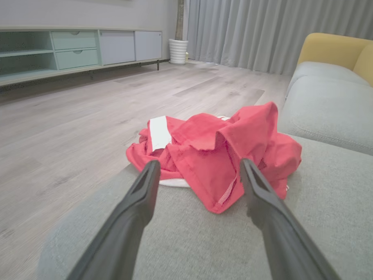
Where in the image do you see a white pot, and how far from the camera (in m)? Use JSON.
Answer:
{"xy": [177, 50], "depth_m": 3.317}

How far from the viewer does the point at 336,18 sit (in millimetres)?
2785

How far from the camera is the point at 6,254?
550mm

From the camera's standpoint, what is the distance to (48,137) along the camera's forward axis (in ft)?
3.660

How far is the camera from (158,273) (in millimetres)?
195

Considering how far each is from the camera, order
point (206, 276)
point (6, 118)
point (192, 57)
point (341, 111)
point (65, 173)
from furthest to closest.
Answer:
point (192, 57)
point (6, 118)
point (65, 173)
point (341, 111)
point (206, 276)

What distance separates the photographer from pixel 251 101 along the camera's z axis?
1917 millimetres

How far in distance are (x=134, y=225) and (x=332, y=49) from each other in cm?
298.8

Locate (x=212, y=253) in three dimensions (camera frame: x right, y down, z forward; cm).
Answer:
(2.8, 12.2, 20.8)

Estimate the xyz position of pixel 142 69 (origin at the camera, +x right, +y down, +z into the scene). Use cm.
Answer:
(-58.6, -95.2, 279.9)

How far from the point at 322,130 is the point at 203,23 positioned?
376.1 cm

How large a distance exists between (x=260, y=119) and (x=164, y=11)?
137.58 inches

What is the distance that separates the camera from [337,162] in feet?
1.164

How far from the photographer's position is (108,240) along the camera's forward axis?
0.204ft

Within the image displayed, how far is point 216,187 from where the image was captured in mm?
261

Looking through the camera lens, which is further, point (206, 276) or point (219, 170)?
point (219, 170)

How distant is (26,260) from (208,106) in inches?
57.66

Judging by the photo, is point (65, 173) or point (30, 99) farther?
point (30, 99)

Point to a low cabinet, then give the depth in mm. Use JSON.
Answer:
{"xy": [59, 53], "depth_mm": 1666}
